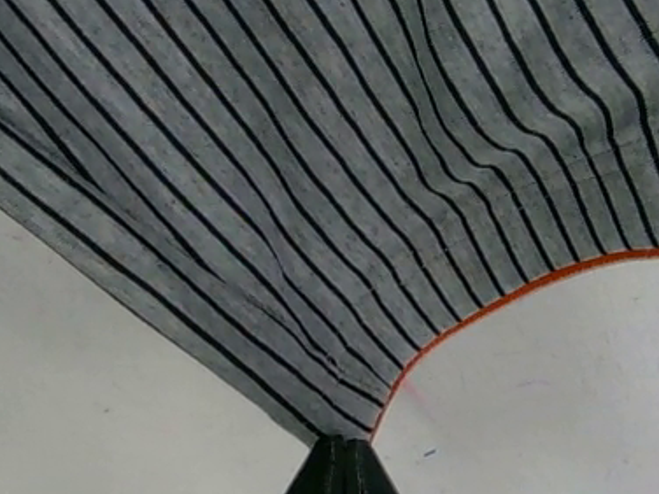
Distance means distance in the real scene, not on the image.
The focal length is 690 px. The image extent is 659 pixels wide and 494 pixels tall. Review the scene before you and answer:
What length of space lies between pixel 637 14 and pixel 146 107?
0.092 metres

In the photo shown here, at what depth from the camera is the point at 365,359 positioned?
17.3 centimetres

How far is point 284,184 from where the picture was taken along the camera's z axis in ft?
0.485

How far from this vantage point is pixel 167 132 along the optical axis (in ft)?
0.460

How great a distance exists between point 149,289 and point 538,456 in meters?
0.146

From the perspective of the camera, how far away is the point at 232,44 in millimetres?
130

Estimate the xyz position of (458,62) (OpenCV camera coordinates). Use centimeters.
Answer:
(2.4, -3.4, 13.0)

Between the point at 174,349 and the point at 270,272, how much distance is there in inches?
1.85

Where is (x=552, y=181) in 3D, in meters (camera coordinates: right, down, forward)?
(0.048, -0.014, 0.147)

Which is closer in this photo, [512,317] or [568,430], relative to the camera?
[512,317]

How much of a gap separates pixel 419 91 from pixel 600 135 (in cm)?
3.8

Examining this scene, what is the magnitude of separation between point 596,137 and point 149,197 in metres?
0.094

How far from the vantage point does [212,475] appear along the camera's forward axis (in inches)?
9.07

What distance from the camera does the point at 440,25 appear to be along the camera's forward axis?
0.127 m

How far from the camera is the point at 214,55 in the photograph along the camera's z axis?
13.1 centimetres

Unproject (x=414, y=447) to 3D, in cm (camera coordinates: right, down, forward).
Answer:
(2.8, 6.6, 22.4)

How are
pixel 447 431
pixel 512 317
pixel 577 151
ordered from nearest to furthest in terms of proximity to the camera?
pixel 577 151, pixel 512 317, pixel 447 431

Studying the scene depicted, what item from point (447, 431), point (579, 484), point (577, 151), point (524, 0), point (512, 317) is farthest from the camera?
point (579, 484)

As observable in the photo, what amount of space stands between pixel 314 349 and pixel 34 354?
0.080 meters

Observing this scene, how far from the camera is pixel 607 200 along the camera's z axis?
0.148 m

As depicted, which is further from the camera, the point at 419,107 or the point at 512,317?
the point at 512,317

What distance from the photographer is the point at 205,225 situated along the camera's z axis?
153 millimetres

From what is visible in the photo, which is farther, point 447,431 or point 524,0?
point 447,431
